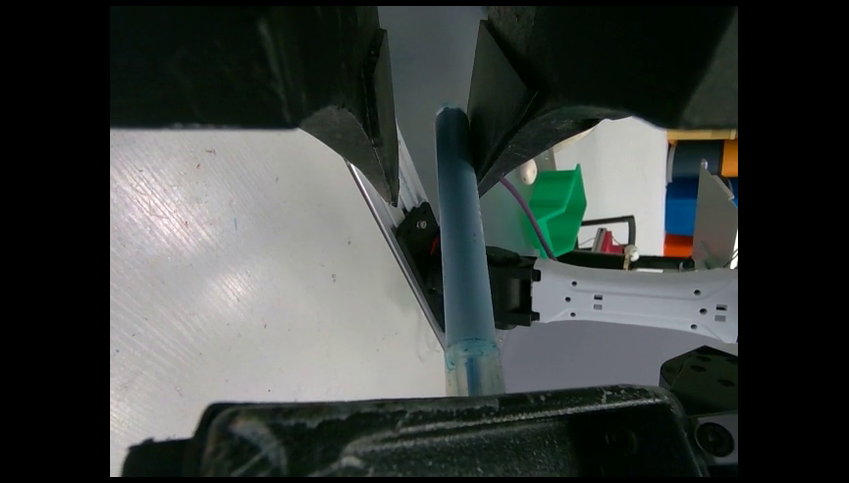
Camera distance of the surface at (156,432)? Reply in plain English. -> Its depth is about 0.268 metres.
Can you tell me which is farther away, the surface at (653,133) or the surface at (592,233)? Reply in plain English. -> Probably the surface at (653,133).
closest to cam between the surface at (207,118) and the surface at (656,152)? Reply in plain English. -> Closer: the surface at (207,118)
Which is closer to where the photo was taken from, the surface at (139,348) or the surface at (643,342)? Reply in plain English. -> It looks like the surface at (139,348) is nearer.
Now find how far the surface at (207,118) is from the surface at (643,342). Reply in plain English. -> Roughly 0.771 metres in a straight line.
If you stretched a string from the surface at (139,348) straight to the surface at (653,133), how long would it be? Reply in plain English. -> Just about 2.823 metres.
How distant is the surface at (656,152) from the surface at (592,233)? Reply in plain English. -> Approximately 1.107 metres.
